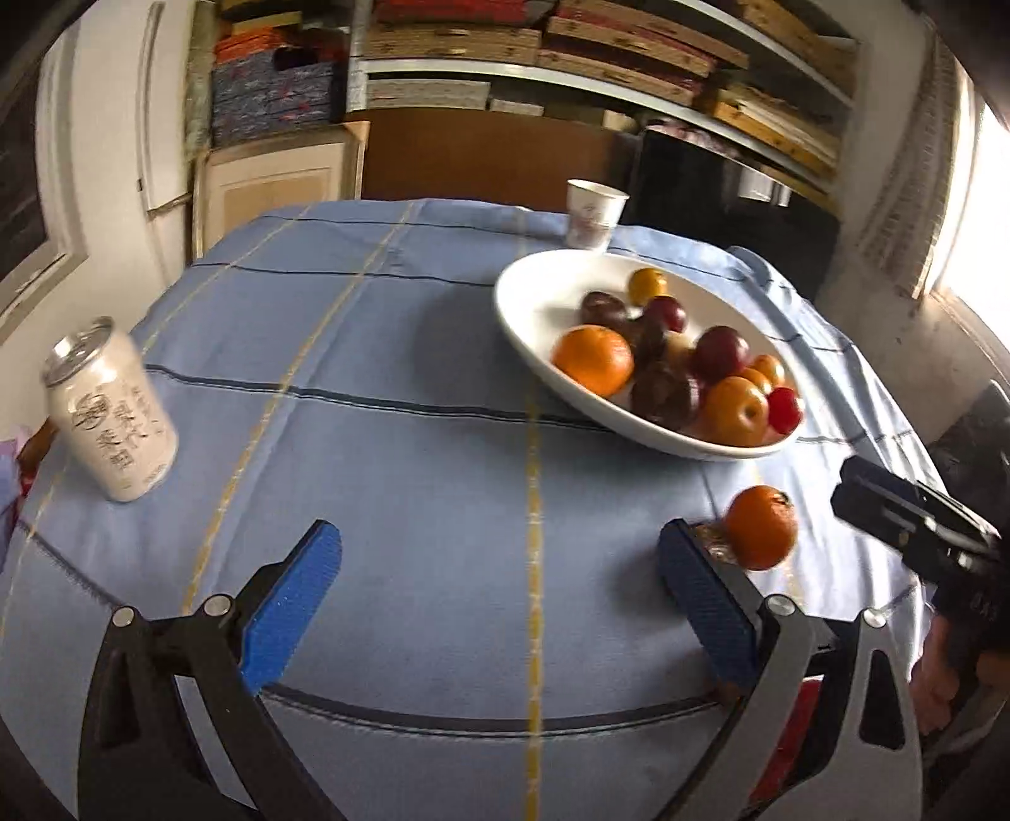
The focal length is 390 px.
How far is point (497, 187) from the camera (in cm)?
109.2
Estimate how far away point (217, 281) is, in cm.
29.7
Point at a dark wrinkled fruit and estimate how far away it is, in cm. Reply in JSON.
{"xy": [664, 397], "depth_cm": 20.4}
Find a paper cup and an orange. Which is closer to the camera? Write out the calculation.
Paper cup: pixel (594, 206), depth ≈ 40.0 cm
Orange: pixel (594, 354), depth ≈ 20.7 cm
Depths: 20.7 < 40.0
Answer: orange
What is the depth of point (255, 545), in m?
0.149
